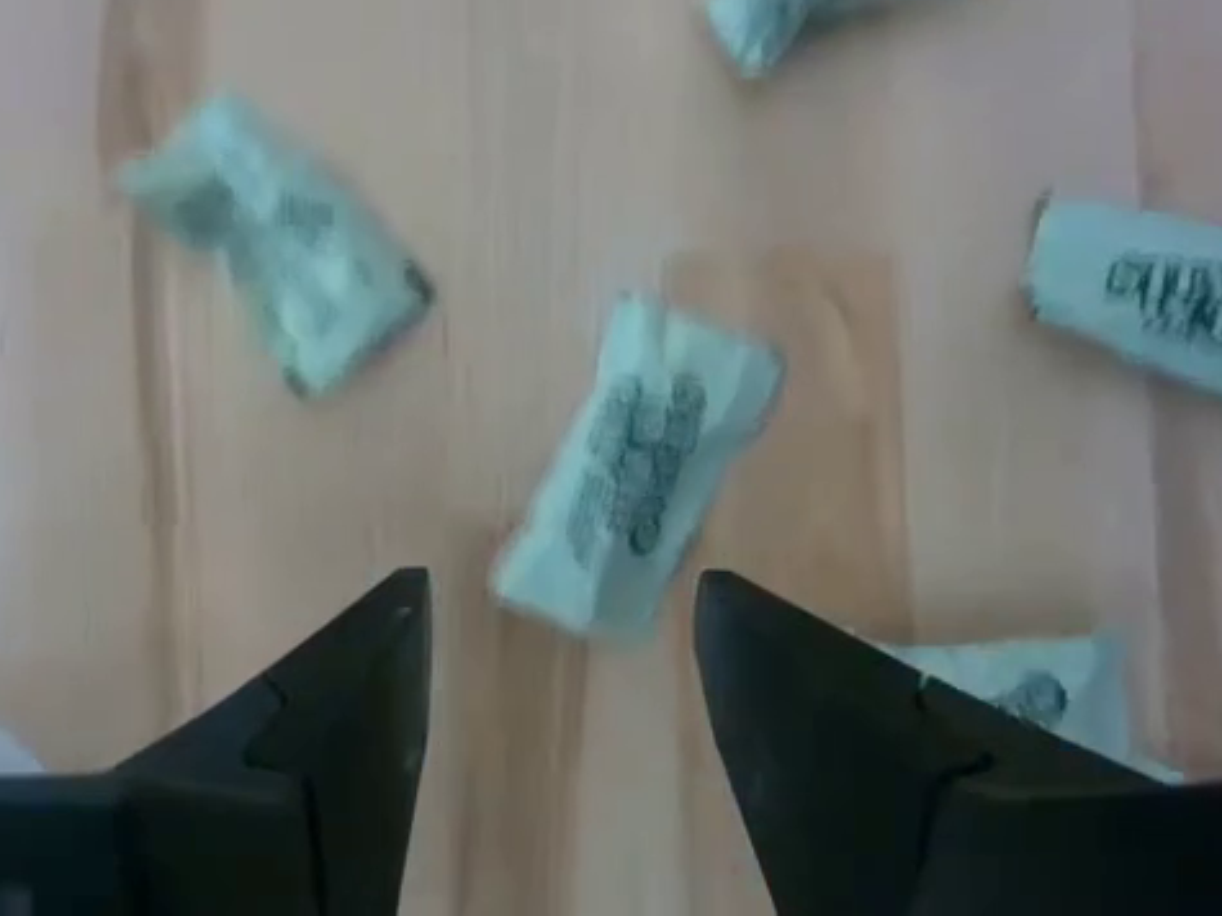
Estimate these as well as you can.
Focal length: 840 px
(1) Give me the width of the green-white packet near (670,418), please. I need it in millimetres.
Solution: 29 mm
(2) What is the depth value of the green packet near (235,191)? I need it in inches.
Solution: 6.3 in
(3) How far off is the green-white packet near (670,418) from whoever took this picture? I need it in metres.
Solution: 0.155 m
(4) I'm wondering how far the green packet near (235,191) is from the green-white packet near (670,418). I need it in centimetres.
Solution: 9.3 cm
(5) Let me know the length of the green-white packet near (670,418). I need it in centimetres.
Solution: 6.2 cm
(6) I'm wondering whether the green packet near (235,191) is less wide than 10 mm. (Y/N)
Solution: N
